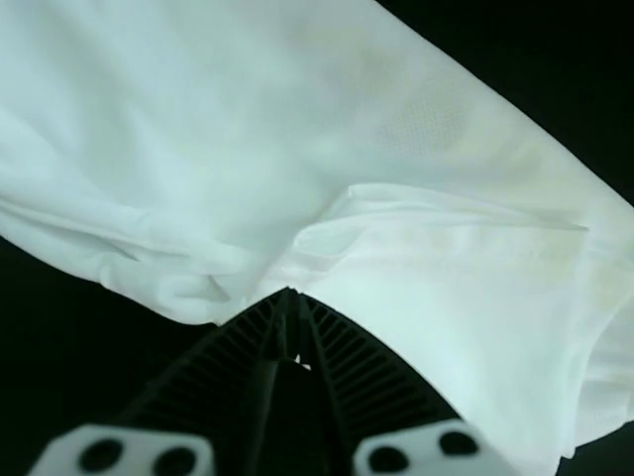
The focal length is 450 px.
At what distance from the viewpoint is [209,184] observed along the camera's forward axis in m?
0.158

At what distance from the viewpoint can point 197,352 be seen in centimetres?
10.2

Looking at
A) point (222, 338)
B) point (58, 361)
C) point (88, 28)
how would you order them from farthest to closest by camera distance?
point (58, 361) > point (88, 28) > point (222, 338)

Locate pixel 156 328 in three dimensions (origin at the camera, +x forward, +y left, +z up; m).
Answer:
(0.187, 0.065, -0.040)

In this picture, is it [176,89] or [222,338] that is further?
[176,89]

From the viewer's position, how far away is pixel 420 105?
0.527 ft

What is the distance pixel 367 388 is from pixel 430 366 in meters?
0.086

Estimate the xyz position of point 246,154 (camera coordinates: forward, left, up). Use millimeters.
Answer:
(157, 23, 27)

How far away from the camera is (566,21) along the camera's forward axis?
0.152 meters

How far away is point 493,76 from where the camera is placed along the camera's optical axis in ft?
0.520

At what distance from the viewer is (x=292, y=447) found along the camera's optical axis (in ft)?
0.690

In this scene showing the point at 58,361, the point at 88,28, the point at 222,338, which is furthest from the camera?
the point at 58,361

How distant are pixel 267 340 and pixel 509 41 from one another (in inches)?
5.08

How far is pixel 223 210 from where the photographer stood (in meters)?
0.159

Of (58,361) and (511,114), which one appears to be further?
(58,361)

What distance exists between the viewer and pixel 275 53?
150 mm

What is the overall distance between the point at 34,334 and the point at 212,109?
0.415 ft

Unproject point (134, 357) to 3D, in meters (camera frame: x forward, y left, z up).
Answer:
(0.194, 0.076, -0.054)

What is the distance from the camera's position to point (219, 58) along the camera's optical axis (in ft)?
0.489

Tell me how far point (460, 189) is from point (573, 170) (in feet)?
0.143

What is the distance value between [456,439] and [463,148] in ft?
0.364

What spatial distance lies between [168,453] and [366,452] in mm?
32
